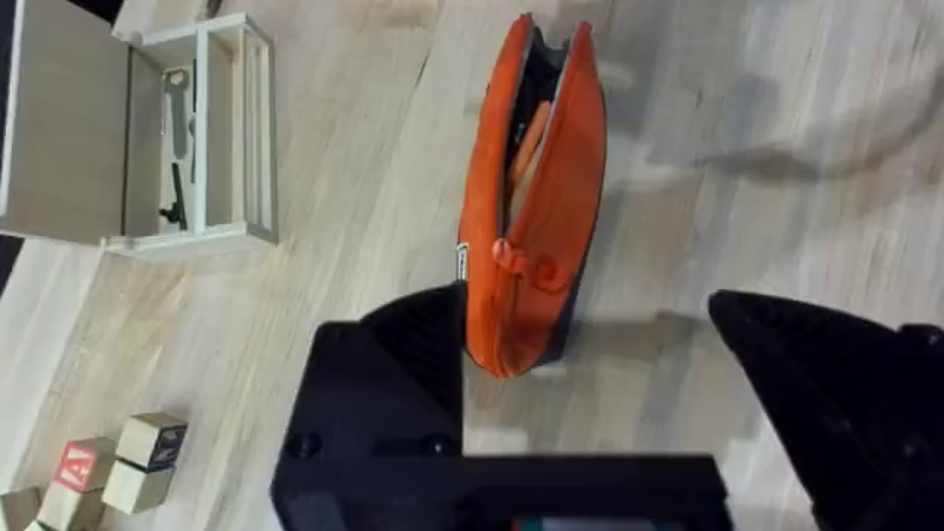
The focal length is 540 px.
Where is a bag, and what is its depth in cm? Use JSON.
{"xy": [539, 154], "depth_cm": 30.8}
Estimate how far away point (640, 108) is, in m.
0.39
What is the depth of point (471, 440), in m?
0.37
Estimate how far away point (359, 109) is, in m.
0.44
